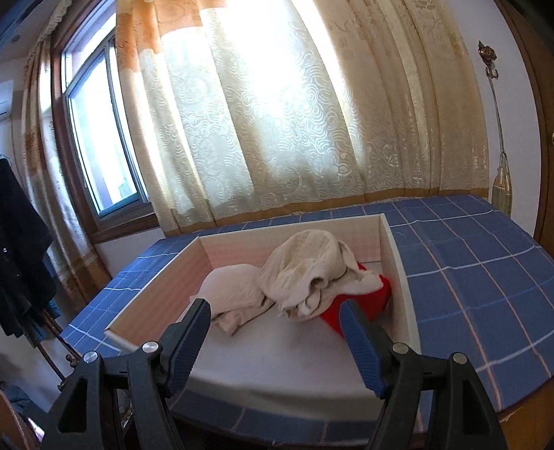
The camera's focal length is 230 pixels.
Can you tell how far the point at [444, 340] is from the camera? Tell me briefly.

About 17.6 cm.

Tell me the distance between the point at [444, 340] and the point at [405, 244]. Answer in a sentence.

I get 22.6 cm.

Camera distance of the point at [334, 380]? Tell me briefly.

18.7 cm.

